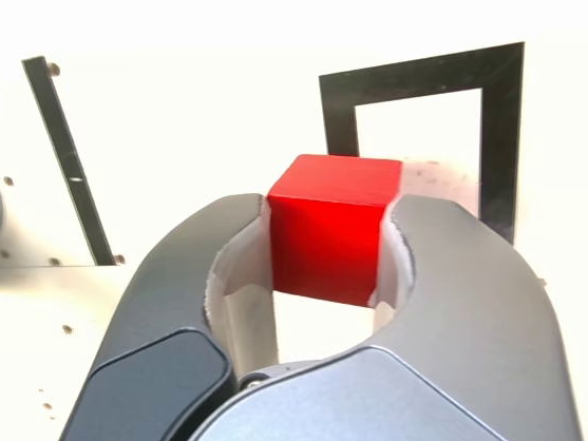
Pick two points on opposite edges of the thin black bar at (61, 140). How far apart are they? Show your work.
Physical size ≈ 15.0 cm
Edges: (32, 58), (105, 265)
Apparent size = sqrt((105 - 32)^2 + (265 - 58)^2) = 219 px
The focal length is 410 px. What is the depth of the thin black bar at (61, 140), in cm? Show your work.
Depth = focal length * physical size / apparent size = 410 * 15.0 / 219 = 28.1 cm
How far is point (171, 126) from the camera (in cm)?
25.7
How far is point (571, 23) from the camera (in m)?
0.183
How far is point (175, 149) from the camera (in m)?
0.262
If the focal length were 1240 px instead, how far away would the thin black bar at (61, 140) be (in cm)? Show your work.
Depth = focal length * physical size / apparent size = 1240 * 15.0 / 219 = 84.9 cm
